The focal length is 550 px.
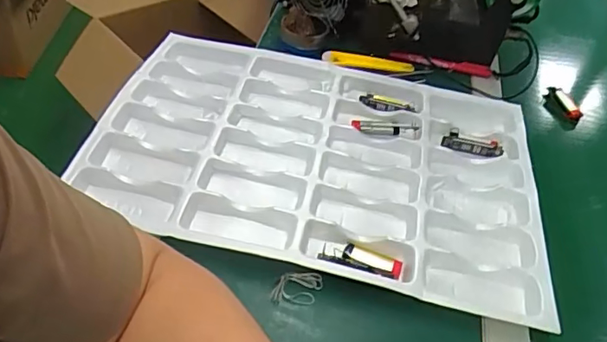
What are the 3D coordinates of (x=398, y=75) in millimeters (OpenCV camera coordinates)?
(128, -128, 734)

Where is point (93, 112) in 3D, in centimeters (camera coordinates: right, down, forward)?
(-56.1, -15.5, 144.3)

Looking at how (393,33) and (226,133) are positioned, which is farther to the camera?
(393,33)

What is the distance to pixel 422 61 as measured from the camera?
77.3 cm

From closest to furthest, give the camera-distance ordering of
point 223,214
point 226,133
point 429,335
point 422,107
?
point 429,335, point 223,214, point 226,133, point 422,107

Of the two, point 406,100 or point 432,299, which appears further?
point 406,100

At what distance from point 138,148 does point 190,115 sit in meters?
0.07

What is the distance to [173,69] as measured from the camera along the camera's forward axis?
2.241 ft

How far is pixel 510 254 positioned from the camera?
526 millimetres

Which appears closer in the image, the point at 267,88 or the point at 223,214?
the point at 223,214

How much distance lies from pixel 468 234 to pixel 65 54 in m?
1.26

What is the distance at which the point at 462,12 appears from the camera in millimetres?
759

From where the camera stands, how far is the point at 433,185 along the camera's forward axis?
1.918ft

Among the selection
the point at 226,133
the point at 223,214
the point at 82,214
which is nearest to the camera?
the point at 82,214

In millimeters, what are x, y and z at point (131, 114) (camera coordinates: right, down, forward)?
(-193, -63, 603)

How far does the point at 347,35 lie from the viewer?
78.0 centimetres

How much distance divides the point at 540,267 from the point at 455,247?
3.04 inches

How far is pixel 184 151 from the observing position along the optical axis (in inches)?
22.24

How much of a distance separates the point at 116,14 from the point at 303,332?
147.5 cm

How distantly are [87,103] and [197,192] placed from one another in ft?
3.45

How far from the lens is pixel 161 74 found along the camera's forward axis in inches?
26.31

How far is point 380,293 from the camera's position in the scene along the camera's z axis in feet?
1.57

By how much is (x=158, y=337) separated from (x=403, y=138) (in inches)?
15.47
